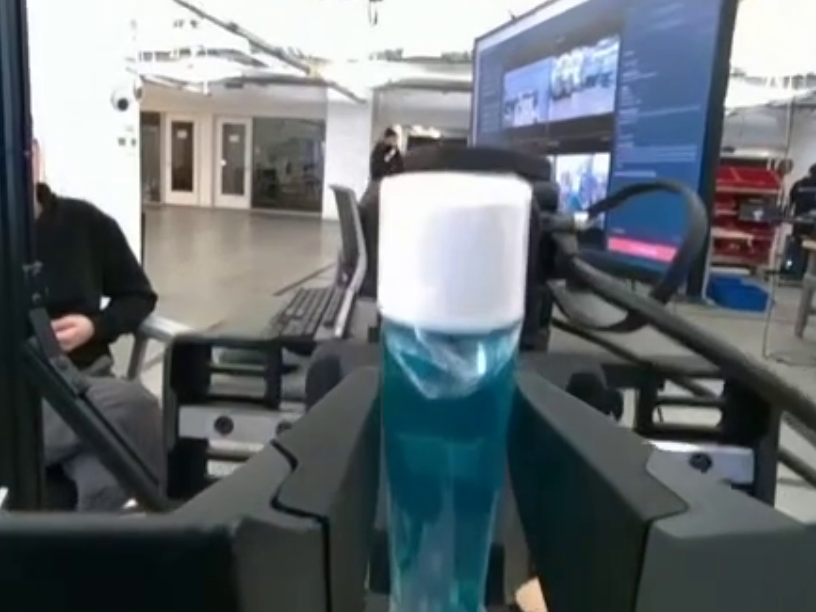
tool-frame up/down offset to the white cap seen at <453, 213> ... up by 3.6 cm
